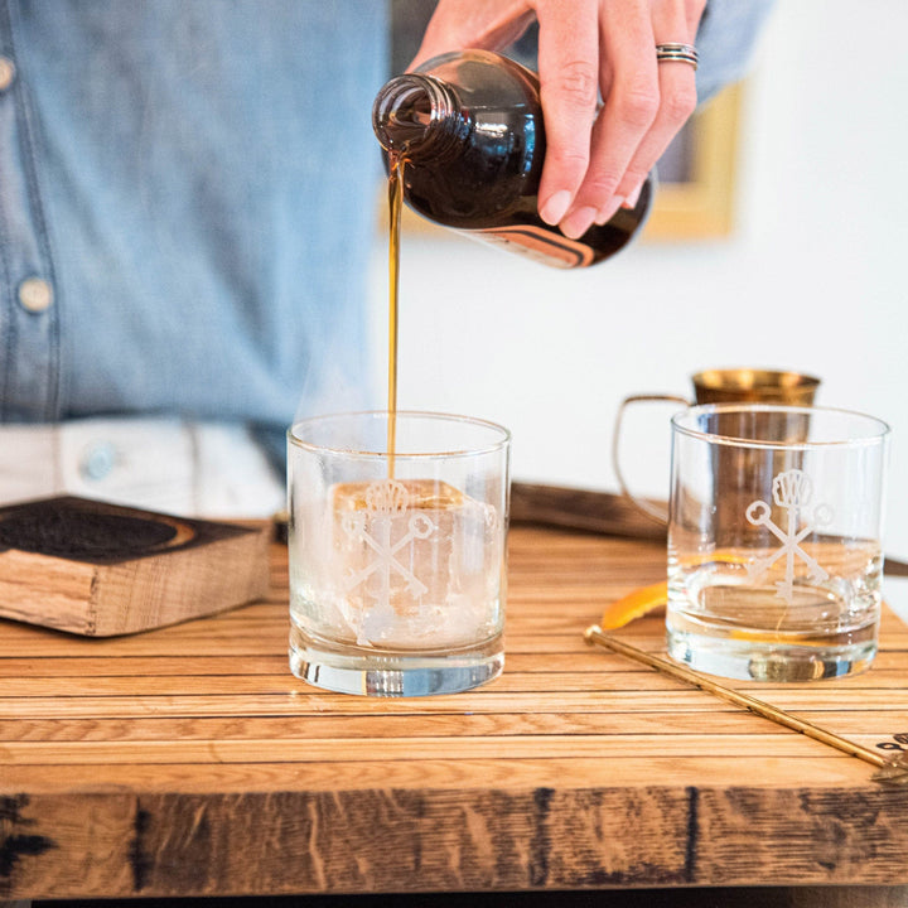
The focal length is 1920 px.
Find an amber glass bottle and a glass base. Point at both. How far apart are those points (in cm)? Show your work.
Amber glass bottle: at (486, 157), depth ~ 75.8 cm
Glass base: at (769, 658), depth ~ 73.1 cm
Offset across the image ~ 22.3 cm
Depth offset = 75.8 - 73.1 = 2.7 cm
Straight-line distance = sqrt(offset across the image**2 + depth offset**2) = sqrt(22.3**2 + 2.7**2) = 22.5 cm
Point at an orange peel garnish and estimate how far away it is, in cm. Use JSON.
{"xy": [633, 605], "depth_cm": 80.0}
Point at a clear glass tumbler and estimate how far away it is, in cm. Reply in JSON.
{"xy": [396, 551], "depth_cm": 69.8}
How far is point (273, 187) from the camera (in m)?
1.082
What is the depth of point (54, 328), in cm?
101.6
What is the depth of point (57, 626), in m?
0.772
